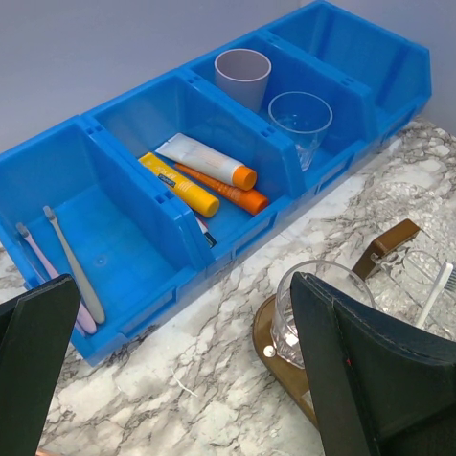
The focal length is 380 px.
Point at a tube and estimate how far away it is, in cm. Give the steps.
Location: (182, 148)
Opposite edges: (202, 172), (213, 149)
Size in the image = sqrt((213 - 202)^2 + (172 - 149)^2) = 25 px
Actual size ≈ 3.5 cm
Depth = focal length * actual size / size in the image = 380 * 3.5 / 25 = 53.2 cm
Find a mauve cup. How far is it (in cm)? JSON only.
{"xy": [241, 69], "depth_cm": 55.0}
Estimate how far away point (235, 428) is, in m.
0.367
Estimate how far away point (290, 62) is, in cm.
53.5
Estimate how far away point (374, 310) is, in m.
0.102
